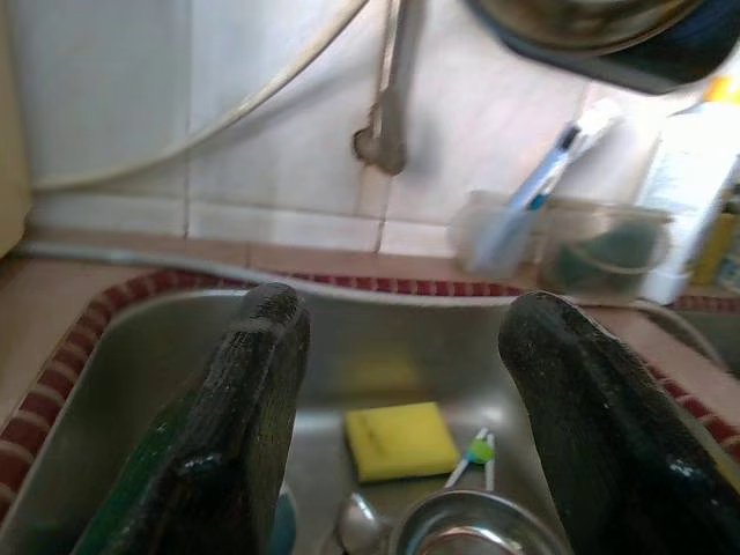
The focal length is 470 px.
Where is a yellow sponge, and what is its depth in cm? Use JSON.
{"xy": [401, 438], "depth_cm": 43.1}
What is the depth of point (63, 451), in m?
0.229
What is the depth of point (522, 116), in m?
0.472
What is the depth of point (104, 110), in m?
0.377
